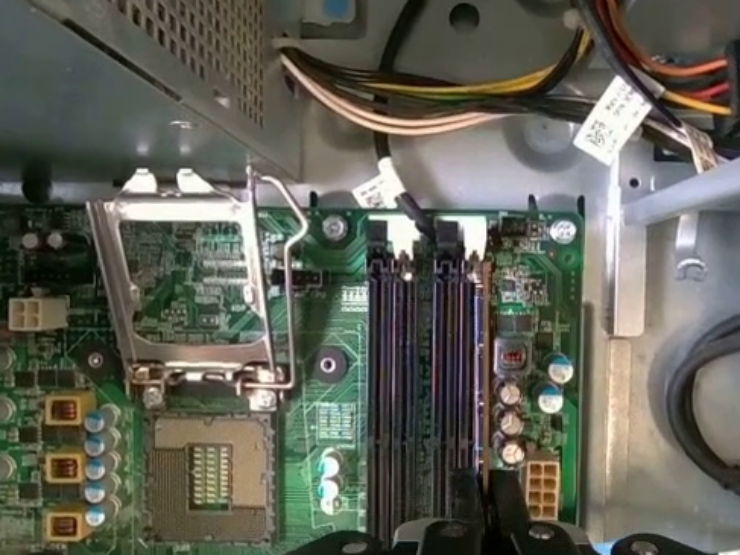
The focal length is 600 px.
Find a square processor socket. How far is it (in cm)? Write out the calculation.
Location: (210, 463)
Endpoints: (148, 478), (274, 478)
Span in pixels = 274 - 148 = 126 px
True span ≈ 4.0 cm
Distance from the camera = focal length × true span / span in pixels = 600 × 4.0 / 126 = 19.0 cm
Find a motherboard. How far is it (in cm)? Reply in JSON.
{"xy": [116, 496], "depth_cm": 19.1}
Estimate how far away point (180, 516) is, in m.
0.190
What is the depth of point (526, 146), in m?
0.199
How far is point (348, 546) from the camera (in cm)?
10.5
